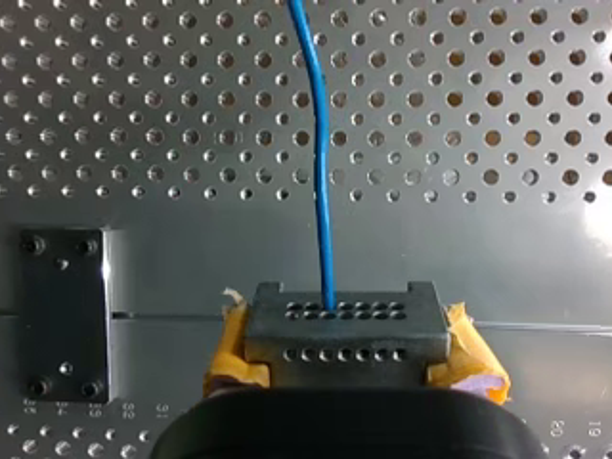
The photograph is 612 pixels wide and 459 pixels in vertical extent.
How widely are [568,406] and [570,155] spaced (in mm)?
134

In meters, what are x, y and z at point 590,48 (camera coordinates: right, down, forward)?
(0.142, -0.091, 0.286)

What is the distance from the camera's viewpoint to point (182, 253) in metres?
0.323

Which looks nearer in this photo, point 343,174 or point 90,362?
point 343,174

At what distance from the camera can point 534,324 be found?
301 mm

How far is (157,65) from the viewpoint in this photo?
31.5 centimetres

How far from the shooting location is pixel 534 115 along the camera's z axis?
0.292 m

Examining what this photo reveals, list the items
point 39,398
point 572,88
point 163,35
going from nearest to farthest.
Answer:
point 572,88
point 163,35
point 39,398

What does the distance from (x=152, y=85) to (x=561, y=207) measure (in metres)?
0.226

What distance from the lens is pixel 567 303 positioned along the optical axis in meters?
0.298

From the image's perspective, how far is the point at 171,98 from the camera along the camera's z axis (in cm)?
31.5

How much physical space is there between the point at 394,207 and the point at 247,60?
0.360 ft

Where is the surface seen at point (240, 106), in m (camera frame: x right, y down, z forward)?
(-0.035, -0.066, 0.311)

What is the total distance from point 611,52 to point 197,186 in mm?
224

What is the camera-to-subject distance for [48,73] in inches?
12.71

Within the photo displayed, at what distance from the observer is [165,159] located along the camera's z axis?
1.046 feet

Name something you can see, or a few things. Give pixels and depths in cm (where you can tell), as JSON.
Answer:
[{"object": "silver worktop", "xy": [549, 115], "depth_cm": 29.3}, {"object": "black plate", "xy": [62, 316], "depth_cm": 33.1}, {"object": "blue cable", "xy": [320, 192]}]

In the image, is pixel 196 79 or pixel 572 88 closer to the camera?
pixel 572 88
